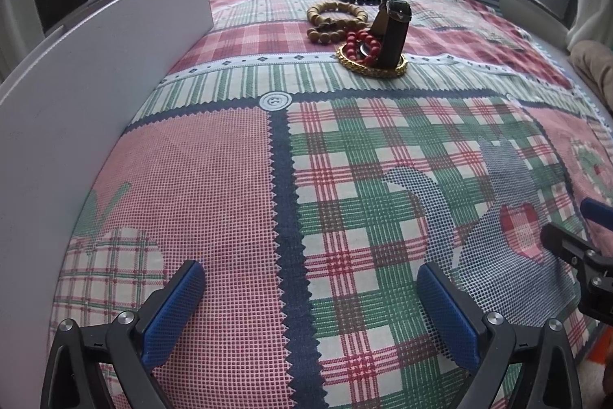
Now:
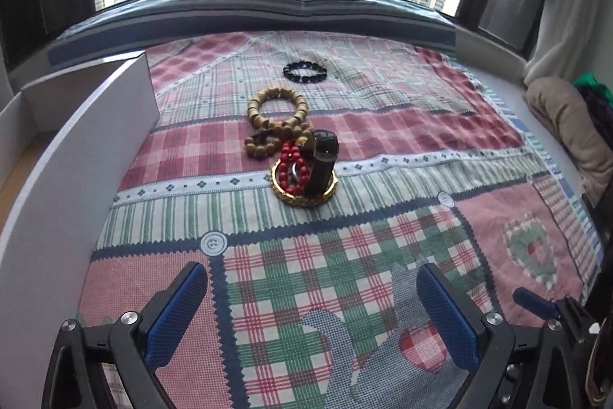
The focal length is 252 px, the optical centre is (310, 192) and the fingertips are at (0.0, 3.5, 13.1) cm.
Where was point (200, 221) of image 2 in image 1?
[260, 84]
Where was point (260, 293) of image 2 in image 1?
[333, 145]
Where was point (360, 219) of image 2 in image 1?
[436, 94]
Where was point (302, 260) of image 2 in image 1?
[380, 118]
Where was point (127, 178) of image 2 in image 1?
[177, 65]
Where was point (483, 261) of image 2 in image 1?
[560, 160]
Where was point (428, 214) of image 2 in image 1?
[501, 103]
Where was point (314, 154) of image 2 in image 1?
[387, 15]
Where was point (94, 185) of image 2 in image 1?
[142, 57]
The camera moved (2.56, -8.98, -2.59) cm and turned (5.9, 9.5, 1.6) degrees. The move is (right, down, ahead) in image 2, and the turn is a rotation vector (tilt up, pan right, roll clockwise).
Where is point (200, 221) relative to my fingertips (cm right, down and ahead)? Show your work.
Match in image 1: (260, 84)
Lens distortion: too large to triangulate
Depth ≈ 20.6 cm
Right of the camera ≈ -9.7 cm
Down from the camera ≈ 2.5 cm
Offset = (right, down, depth) - fingertips = (-9.7, 2.5, 20.6) - (0.0, 3.5, 13.1) = (-9.7, -1.0, 7.5) cm
Between the fingers? no
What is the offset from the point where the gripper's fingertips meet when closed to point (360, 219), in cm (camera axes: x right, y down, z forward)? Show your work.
Match in image 1: (436, 94)
Lens distortion: too large to triangulate
Depth ≈ 22.9 cm
Right of the camera ≈ 4.7 cm
Down from the camera ≈ 2.5 cm
Offset = (right, down, depth) - fingertips = (4.7, 2.5, 22.9) - (0.0, 3.5, 13.1) = (4.7, -1.0, 9.8) cm
Between the fingers? no
